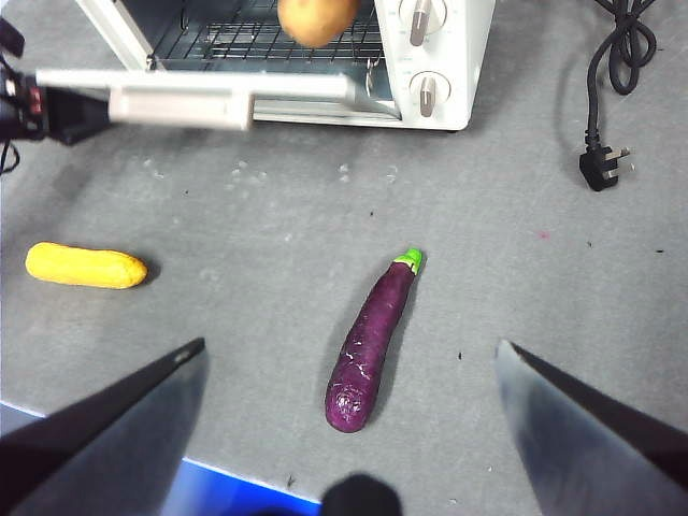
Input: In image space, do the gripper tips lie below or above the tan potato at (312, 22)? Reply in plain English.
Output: The gripper tips appear below the tan potato at (312, 22) in the photo.
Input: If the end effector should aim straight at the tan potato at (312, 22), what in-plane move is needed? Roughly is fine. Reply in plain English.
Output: For a straight-on approach to the tan potato at (312, 22), shift the end effector 0.03 meters to the left and 0.11 meters up.
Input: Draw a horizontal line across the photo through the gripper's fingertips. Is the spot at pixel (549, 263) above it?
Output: Yes.
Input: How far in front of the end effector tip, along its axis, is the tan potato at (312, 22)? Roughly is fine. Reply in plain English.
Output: Projected onto the approach axis, the distance from the fingertips to the tan potato at (312, 22) comes to 0.31 meters.
